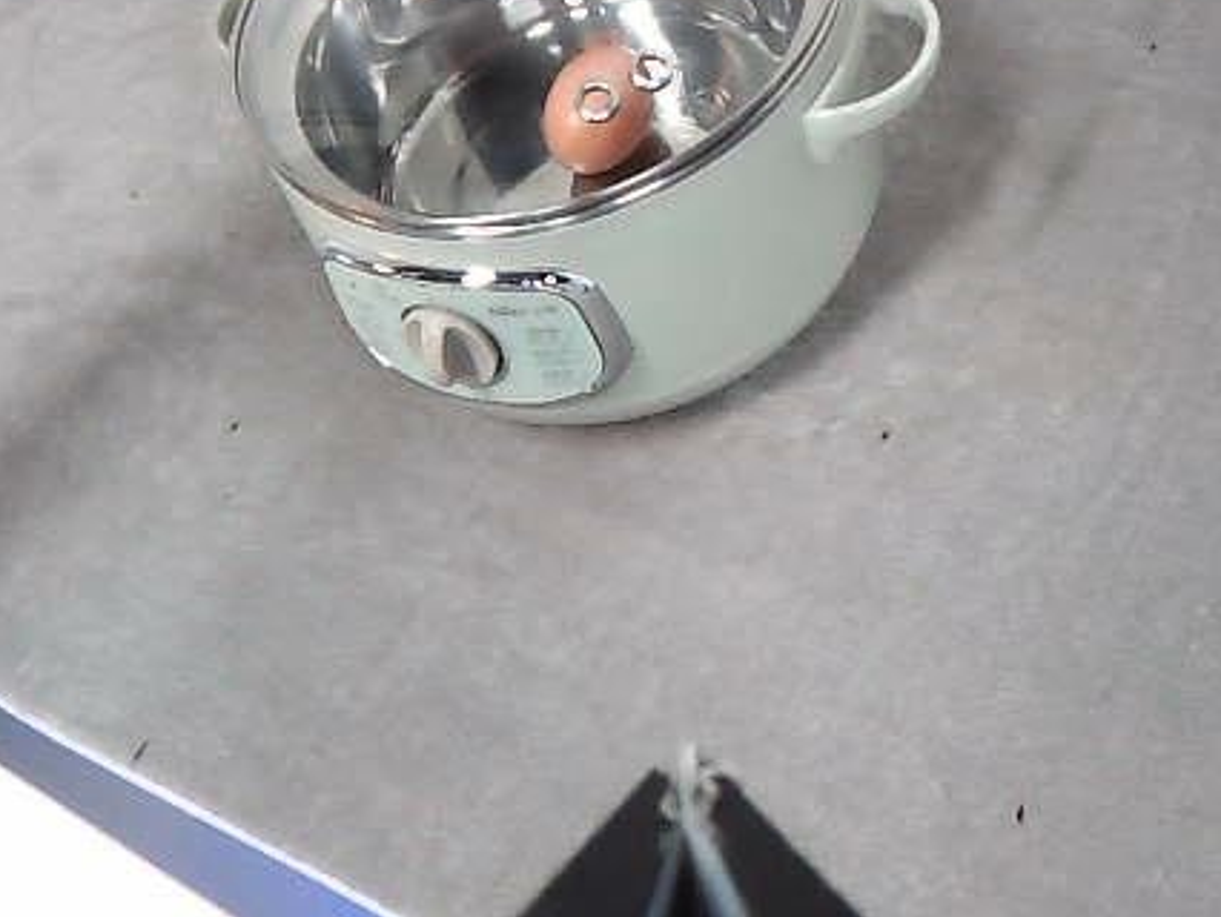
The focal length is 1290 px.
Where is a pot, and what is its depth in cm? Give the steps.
Pixel: (623, 296)
Endpoints: (262, 146), (878, 146)
Size in the image = 878 - 262 = 616 px
Actual size ~ 22.9 cm
Distance = focal length * actual size / size in the image = 1290 * 22.9 / 616 = 48.0 cm
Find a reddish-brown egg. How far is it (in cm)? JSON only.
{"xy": [597, 121], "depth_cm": 52.4}
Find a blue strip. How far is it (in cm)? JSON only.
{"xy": [78, 740], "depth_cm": 52.6}
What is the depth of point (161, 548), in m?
0.567
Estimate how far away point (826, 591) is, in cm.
49.7
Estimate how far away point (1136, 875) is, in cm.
42.5
